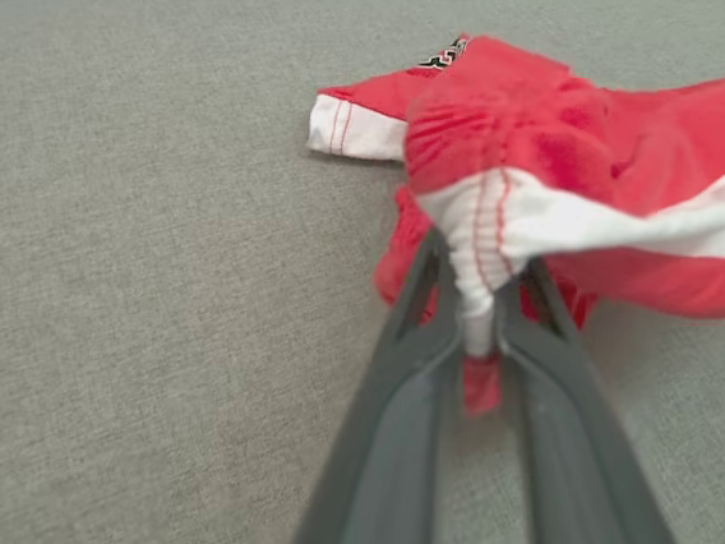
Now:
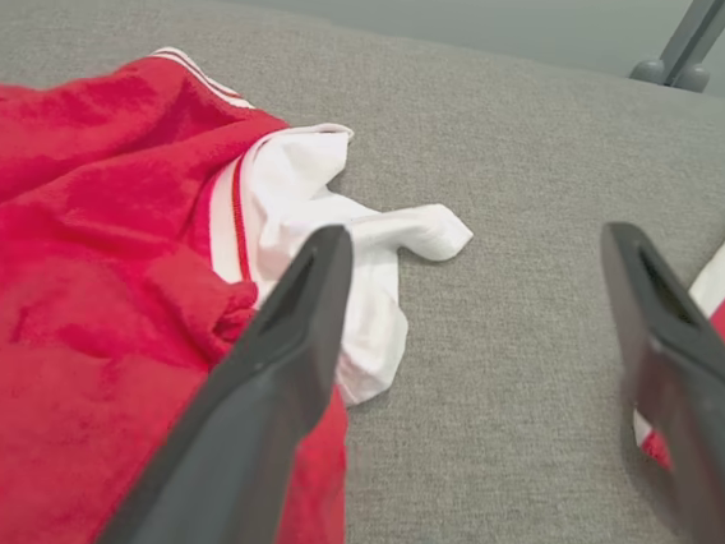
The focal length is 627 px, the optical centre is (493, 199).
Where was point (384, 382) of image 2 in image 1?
out of view
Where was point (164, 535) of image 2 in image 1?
on the gripper
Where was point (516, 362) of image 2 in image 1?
[23, 374]
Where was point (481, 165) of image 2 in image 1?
out of view
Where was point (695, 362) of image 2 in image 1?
on the gripper
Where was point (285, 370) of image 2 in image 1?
on the gripper
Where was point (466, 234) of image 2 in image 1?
out of view
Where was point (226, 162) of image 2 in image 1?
out of view
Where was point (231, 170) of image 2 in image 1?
out of view
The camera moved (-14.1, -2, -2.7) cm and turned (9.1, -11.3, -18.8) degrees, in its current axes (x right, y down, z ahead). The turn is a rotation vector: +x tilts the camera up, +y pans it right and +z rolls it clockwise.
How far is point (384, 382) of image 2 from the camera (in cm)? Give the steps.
Same point in image 1: out of view, so can't triangulate
Depth by eye ~ 21.1 cm
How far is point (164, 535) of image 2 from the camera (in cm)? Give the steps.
Same point in image 1: it moves with the camera, so can't triangulate
Depth by eye ~ 5.6 cm
